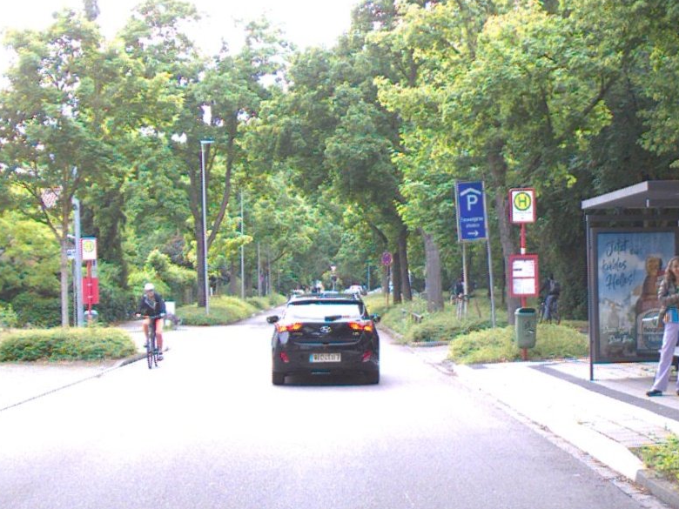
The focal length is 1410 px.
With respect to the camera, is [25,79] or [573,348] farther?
[25,79]

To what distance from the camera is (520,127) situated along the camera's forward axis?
27881 millimetres

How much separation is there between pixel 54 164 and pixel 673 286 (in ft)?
67.2

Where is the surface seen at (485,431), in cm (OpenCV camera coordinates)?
(155, 179, 1484)

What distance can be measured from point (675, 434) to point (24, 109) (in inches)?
1028

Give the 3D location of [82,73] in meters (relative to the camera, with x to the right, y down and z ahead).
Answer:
(-6.30, -4.27, 35.59)

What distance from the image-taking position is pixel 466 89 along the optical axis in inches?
1087

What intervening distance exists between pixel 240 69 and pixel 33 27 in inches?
1347

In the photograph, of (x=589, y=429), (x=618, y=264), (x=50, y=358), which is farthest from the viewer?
(x=50, y=358)

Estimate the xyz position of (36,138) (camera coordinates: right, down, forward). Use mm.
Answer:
(-6833, -2492, 32706)

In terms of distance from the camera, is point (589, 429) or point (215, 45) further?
point (215, 45)

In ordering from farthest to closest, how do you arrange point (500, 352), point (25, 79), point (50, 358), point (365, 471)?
point (25, 79)
point (50, 358)
point (500, 352)
point (365, 471)

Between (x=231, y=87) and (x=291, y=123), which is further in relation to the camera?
(x=231, y=87)

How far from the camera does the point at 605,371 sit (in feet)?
69.3

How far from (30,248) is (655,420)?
52.4 m

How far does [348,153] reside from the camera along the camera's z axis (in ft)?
157

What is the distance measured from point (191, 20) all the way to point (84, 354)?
134 feet

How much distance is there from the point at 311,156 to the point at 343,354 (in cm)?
3128

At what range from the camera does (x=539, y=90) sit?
91.5 feet

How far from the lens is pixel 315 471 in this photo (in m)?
11.8

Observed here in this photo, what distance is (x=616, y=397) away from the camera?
16.6 m

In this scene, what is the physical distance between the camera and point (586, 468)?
11.7 meters

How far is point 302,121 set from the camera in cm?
5145
